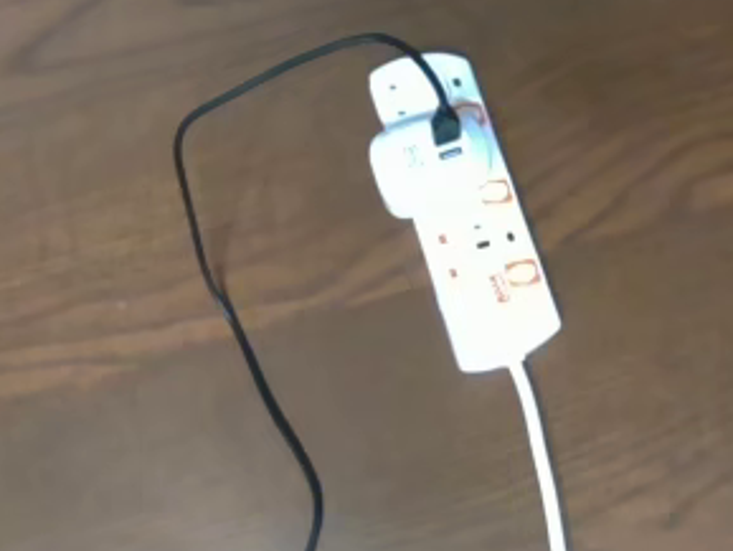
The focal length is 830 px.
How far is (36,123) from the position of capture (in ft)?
1.927

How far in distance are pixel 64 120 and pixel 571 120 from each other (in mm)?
351

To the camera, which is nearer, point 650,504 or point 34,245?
point 650,504

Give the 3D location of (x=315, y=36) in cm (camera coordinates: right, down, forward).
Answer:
(-3.6, -16.5, 58.1)

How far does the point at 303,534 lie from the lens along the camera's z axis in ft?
1.618

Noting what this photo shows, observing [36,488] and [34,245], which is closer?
[36,488]

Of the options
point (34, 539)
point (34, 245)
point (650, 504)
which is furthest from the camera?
point (34, 245)

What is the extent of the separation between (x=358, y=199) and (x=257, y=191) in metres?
0.069

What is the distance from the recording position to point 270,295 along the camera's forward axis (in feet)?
1.755

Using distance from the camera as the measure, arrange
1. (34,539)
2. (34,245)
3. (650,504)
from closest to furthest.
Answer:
(650,504)
(34,539)
(34,245)

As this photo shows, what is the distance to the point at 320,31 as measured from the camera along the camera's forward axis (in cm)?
58.2

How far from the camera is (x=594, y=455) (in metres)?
0.487

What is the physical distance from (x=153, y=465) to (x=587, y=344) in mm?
281

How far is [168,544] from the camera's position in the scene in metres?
0.500

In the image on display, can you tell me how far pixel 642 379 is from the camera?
49.6cm

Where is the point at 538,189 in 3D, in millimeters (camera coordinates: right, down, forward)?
(110, -55, 535)

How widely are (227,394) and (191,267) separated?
3.52 inches

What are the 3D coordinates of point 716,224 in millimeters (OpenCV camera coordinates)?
(215, -31, 517)

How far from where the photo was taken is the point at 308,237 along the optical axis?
1.781ft

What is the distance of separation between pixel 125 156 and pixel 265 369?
0.601 feet

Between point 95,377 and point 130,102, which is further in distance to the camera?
point 130,102

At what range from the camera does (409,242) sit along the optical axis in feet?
1.752

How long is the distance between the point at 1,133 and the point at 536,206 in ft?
1.248
